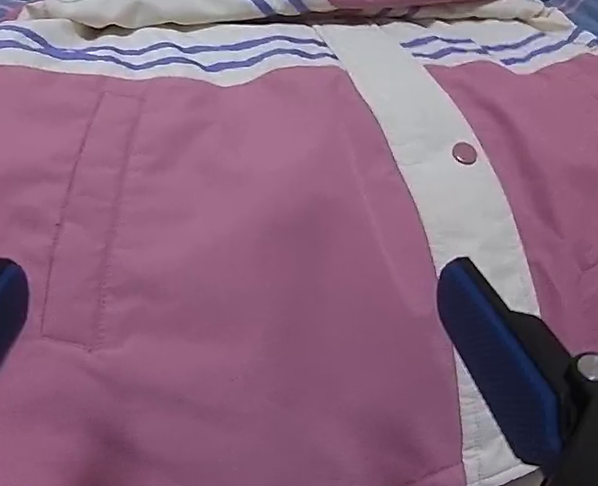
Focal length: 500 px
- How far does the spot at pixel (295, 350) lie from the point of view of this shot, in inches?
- 7.5 in.
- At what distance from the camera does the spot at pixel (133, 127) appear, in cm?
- 23.1 cm.
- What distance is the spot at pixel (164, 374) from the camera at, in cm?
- 18.0 cm.
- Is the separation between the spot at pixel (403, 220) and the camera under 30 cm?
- Yes.
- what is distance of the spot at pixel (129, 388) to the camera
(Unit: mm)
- 175 mm.
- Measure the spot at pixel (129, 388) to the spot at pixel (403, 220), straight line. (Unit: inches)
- 5.6 in.
